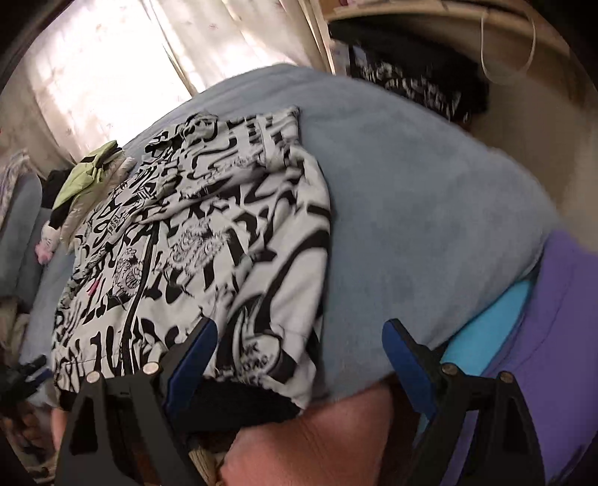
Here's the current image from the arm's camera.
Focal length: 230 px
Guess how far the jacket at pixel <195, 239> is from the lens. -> 25.1 centimeters
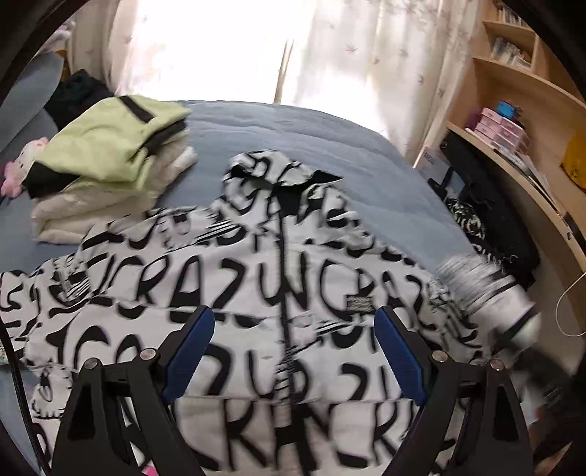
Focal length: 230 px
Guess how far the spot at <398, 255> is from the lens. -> 38.1 centimeters
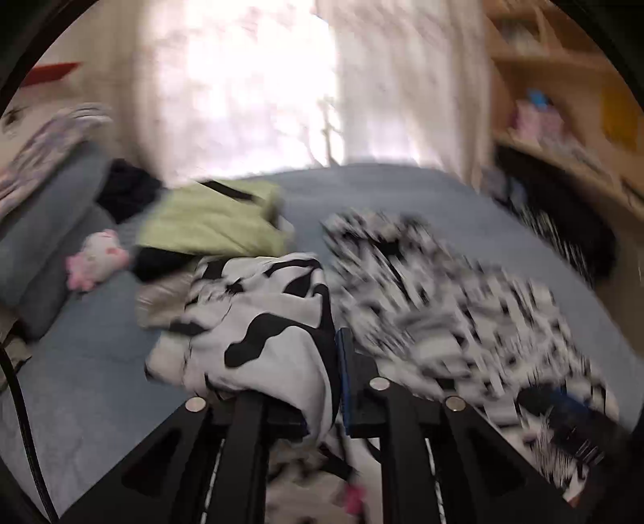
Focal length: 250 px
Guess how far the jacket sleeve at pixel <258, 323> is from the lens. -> 10.0 centimeters
